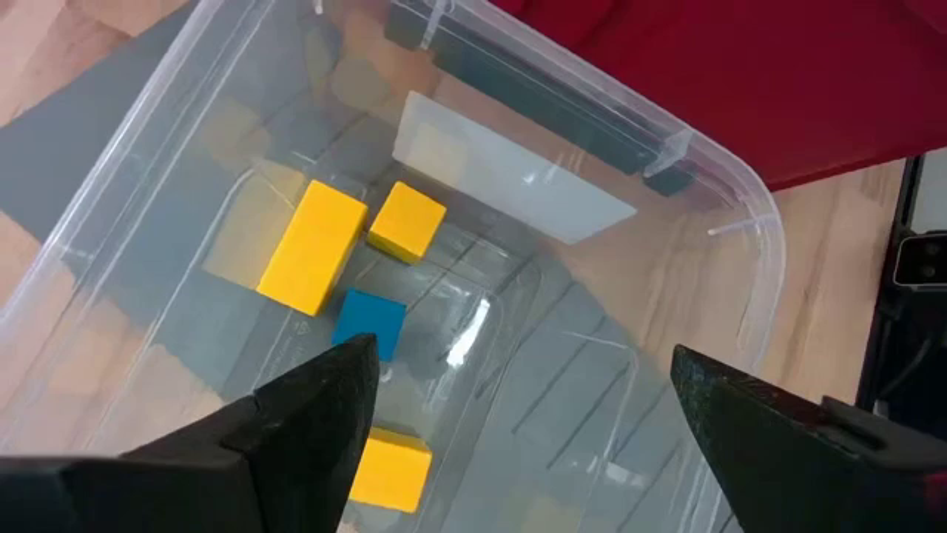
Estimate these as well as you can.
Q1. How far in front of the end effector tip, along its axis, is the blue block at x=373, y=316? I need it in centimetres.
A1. roughly 13 centimetres

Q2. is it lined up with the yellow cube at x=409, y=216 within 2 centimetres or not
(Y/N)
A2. N

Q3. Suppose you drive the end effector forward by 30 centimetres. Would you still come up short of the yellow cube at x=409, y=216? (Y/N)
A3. N

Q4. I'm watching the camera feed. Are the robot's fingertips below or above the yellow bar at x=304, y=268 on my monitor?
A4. below

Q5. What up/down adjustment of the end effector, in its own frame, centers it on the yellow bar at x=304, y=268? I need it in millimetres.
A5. down: 23 millimetres

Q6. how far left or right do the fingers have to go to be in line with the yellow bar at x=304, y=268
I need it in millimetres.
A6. left: 95 millimetres

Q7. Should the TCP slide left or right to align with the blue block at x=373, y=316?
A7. left

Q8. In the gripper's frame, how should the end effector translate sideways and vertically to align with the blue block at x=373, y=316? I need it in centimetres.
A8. left: 7 centimetres, down: 5 centimetres

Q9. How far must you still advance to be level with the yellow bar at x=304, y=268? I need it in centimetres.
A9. roughly 12 centimetres

